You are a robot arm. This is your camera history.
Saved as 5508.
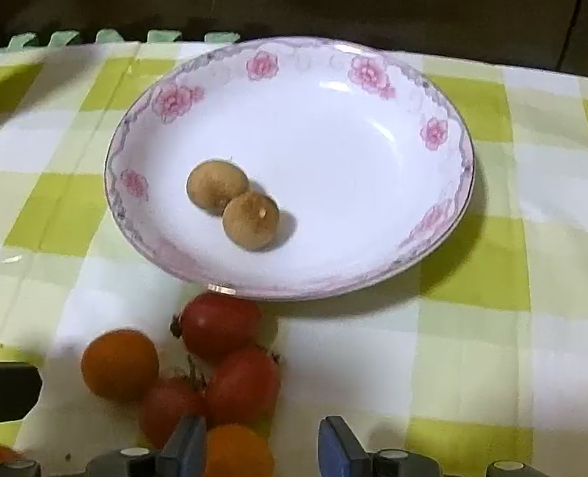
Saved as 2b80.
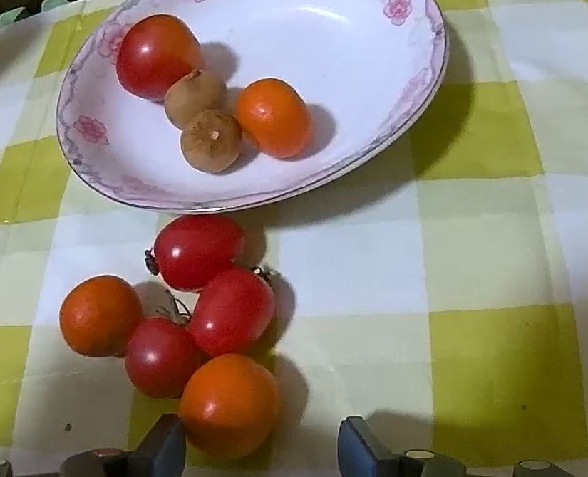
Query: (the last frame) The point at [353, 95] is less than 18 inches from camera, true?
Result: yes
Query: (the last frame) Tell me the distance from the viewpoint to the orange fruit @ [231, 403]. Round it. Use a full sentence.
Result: The range from the camera to the orange fruit @ [231, 403] is 6 inches.
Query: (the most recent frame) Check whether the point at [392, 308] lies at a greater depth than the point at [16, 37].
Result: no
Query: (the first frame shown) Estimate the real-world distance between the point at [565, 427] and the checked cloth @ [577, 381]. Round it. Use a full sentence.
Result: Between the point at [565, 427] and the checked cloth @ [577, 381], the distance is 1 inch.
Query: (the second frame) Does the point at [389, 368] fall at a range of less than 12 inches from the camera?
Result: yes
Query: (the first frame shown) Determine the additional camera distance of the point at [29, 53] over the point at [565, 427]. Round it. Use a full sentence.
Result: The point at [29, 53] is farther from the camera than the point at [565, 427] by 7 inches.
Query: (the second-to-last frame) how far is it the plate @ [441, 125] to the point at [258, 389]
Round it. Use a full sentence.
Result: The distance separating the plate @ [441, 125] and the point at [258, 389] is roughly 7 inches.
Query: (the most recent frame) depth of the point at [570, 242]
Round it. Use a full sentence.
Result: The point at [570, 242] sits 7 inches from the camera.
